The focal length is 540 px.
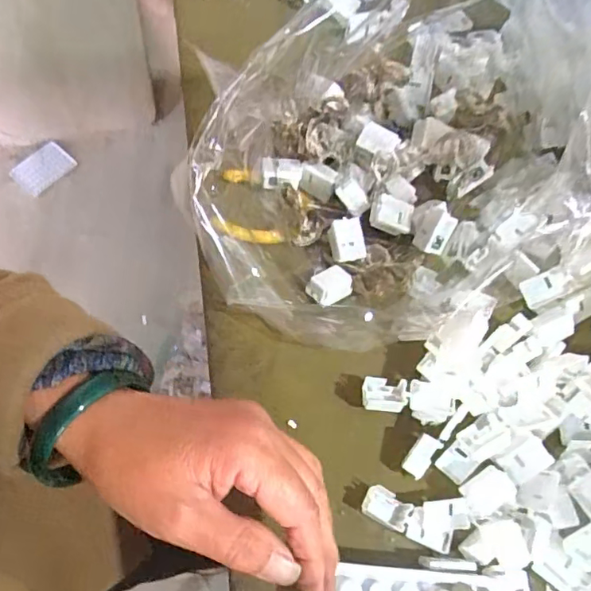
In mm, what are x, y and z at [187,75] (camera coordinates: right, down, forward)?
(-85, -160, 435)

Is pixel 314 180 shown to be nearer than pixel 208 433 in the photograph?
No

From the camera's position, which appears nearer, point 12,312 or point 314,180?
point 12,312

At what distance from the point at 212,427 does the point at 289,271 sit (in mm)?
175

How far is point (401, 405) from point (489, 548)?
93 millimetres

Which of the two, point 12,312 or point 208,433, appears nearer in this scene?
point 208,433

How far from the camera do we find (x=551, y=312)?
0.373 m

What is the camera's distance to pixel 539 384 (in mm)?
342

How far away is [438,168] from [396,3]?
0.491ft

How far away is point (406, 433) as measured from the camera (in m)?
0.340

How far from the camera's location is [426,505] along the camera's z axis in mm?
309

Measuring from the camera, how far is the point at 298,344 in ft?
1.166

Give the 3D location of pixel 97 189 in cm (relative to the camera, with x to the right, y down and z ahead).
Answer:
(-49.7, -25.0, 134.5)

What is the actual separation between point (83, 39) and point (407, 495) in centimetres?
103.9

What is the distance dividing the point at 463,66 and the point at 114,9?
77.5 centimetres

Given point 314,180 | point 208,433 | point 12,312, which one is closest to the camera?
point 208,433

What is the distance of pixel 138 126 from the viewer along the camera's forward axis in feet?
4.102

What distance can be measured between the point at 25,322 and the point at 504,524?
27.7 centimetres

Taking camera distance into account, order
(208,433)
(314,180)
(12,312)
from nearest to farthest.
(208,433), (12,312), (314,180)

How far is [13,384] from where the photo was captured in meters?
0.230

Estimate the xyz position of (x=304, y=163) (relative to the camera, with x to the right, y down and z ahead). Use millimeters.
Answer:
(3, -85, 393)

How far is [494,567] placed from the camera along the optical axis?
11.40 inches

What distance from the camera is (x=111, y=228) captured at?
1.399 meters
